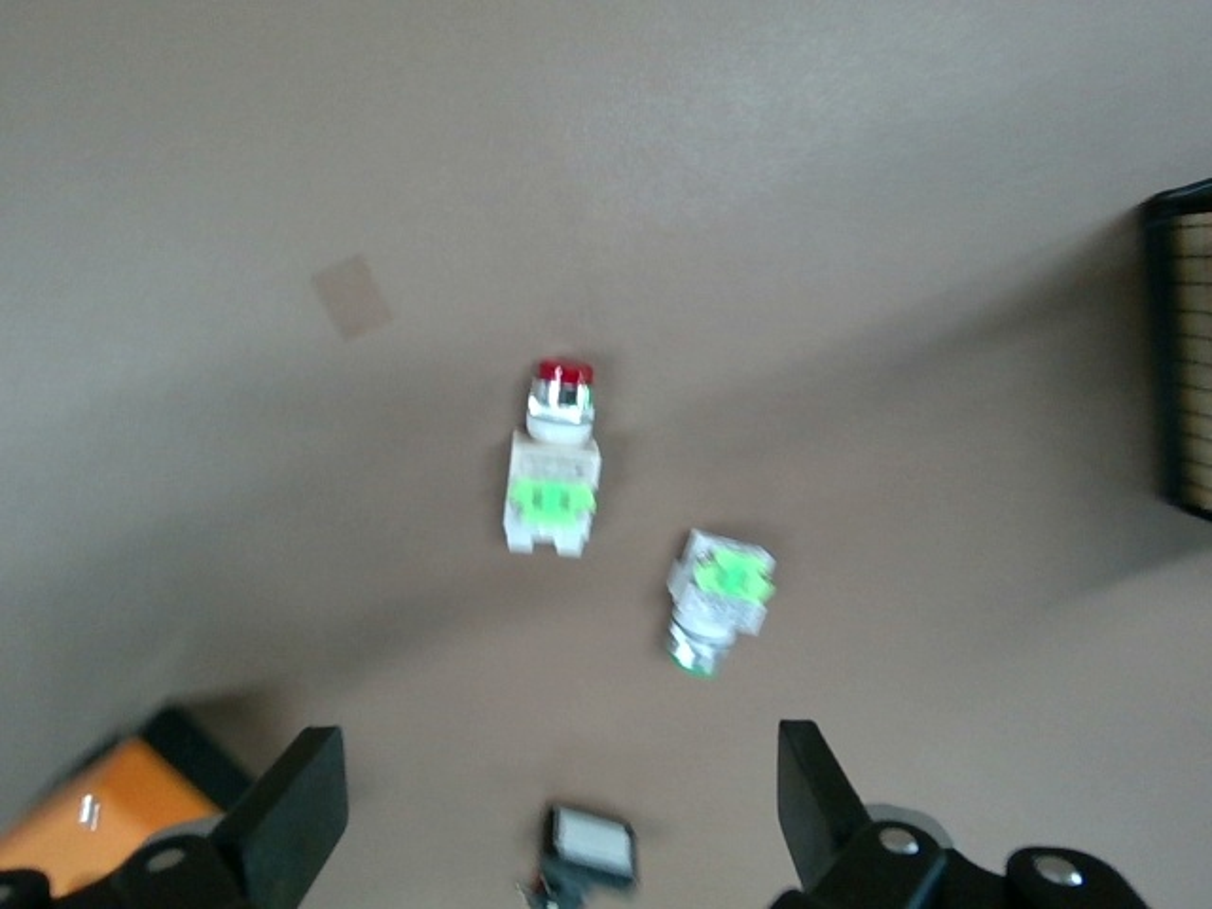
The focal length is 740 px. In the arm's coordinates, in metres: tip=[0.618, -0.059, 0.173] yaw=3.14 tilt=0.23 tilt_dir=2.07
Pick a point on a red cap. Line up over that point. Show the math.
Red cap: pixel (561, 370)
Going straight down, the gripper lands at: (546, 509)
Gap right in the image ≈ 0.009 m
Gap up in the image ≈ 0.058 m
Image right, in the arm's axes = (cos(yaw), sin(yaw)) = (cos(3.14), sin(3.14)) = (-1.000, 0.002)
Image up, in the arm's axes = (-sin(yaw), cos(yaw)) = (-0.002, -1.000)
Move = gap right × image right + gap up × image up = 0.009 × (-1.000, 0.002) + 0.058 × (-0.002, -1.000) = (-0.009, -0.058) m
New position = tip + move = (0.618, -0.059) + (-0.009, -0.058) = (0.609, -0.117) m
Length of the move = √((-0.009)² + (-0.058)²) = 0.059 m
Lined up before the move (within 0.02 m)? 0.059 ≥ 0.02, so no
